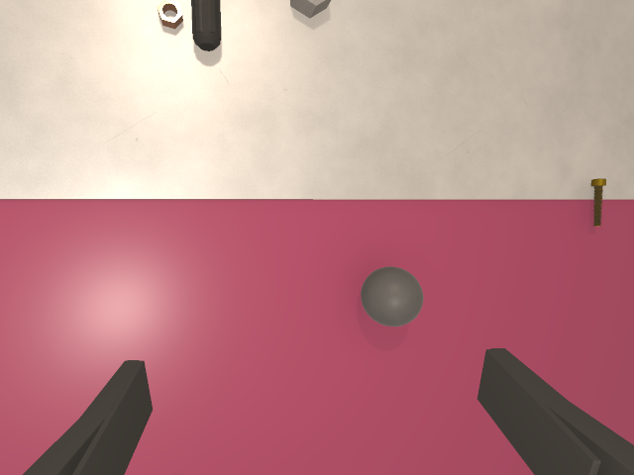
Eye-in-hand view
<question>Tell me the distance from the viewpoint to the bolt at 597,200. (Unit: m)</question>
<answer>Depth: 0.309 m.</answer>
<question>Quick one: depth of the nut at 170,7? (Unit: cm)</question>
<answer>Somewhere near 19.7 cm.</answer>
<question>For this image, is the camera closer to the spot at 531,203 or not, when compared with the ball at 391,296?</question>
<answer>no</answer>
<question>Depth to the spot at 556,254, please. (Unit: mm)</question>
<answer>Around 308 mm.</answer>
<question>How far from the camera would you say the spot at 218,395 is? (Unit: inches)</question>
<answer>That's 8.5 in.</answer>
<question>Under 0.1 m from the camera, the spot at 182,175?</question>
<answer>no</answer>
